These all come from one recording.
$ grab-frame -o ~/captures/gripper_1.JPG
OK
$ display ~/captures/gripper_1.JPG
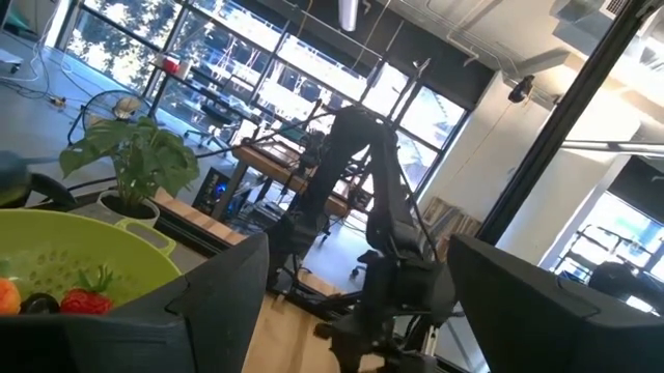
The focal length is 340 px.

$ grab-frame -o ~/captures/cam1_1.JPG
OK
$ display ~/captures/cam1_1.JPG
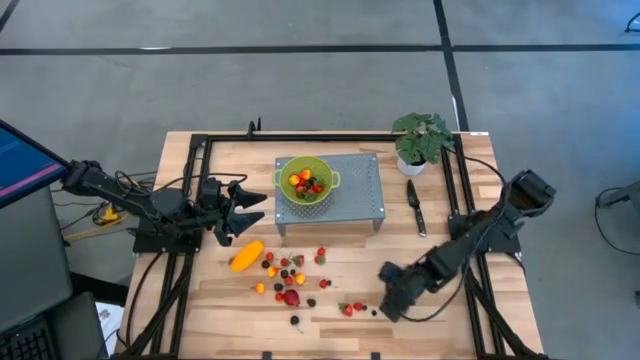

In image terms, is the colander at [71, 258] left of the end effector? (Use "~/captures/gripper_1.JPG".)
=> Yes.
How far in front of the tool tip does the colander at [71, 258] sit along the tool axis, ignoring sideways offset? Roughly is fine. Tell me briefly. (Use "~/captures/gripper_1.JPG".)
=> 17 centimeters along the approach axis.
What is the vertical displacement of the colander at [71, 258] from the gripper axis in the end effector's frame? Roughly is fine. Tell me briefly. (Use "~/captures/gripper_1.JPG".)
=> Just 11 centimeters down.
